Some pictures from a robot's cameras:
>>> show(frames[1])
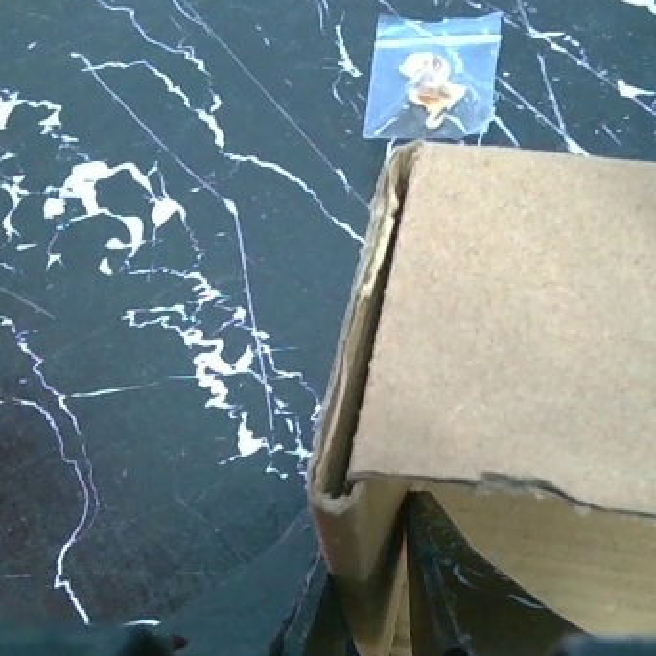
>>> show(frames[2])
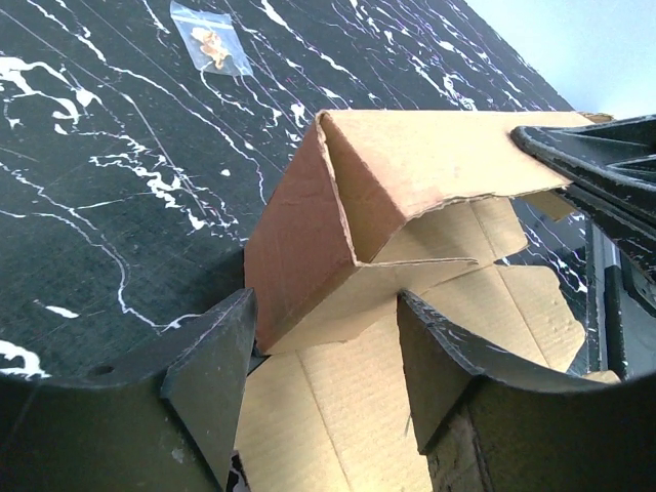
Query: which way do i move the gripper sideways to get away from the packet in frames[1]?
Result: left
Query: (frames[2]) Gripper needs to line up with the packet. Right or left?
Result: left
